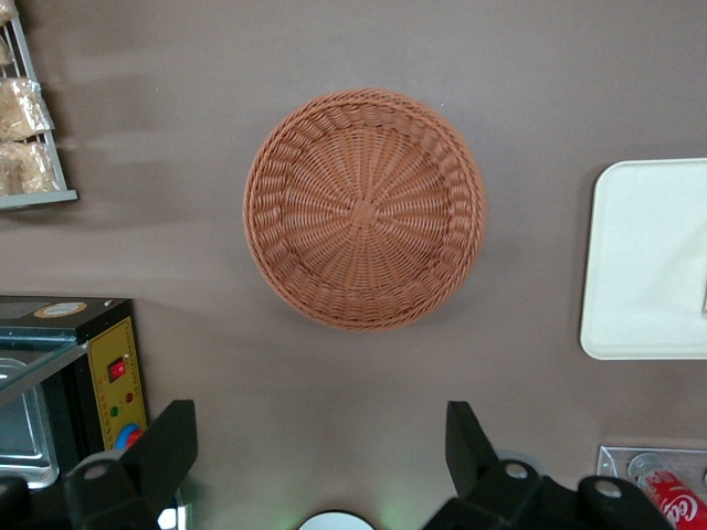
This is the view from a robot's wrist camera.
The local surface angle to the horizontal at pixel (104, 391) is 89°.
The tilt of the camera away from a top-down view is 15°.
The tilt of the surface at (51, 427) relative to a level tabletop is 11°.
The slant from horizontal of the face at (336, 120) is 59°.
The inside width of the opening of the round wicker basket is 275 mm.
